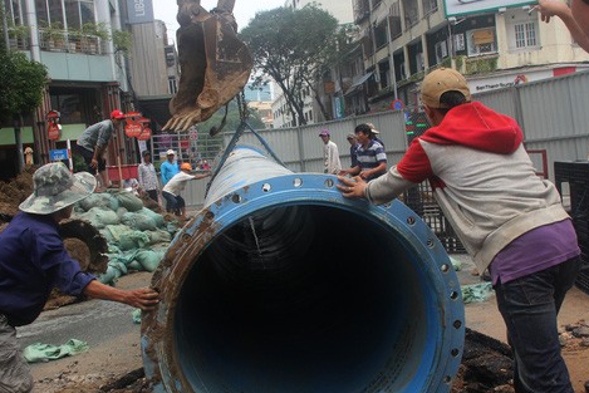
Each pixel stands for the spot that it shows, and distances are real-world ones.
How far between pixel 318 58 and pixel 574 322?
1768 inches

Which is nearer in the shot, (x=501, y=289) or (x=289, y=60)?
(x=501, y=289)

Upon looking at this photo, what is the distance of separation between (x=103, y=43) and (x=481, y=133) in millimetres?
30755

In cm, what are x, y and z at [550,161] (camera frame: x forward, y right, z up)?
(1129, 408, 56)

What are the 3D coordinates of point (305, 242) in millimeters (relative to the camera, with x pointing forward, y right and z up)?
(6087, 97, -399)

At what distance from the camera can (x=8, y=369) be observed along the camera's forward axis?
364 cm

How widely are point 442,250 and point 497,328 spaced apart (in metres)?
2.44

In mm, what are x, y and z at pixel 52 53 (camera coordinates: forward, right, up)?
(29272, -9859, 5817)

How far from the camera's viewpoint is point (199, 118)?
4.96m

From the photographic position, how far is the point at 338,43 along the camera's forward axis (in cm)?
4973

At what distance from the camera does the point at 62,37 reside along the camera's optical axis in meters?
29.6

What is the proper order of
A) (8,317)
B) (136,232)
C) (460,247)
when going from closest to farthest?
1. (8,317)
2. (460,247)
3. (136,232)

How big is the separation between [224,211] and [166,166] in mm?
12289

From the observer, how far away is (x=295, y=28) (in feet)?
152

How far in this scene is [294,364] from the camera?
13.8ft

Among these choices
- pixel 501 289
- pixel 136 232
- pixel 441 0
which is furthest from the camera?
pixel 441 0

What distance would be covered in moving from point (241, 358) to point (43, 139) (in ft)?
87.0

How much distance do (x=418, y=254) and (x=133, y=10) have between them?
40.8m

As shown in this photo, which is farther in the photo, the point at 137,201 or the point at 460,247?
the point at 137,201

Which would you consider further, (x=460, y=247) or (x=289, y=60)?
(x=289, y=60)

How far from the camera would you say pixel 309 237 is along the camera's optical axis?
606cm

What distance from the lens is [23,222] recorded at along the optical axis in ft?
11.8

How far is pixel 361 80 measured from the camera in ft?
162
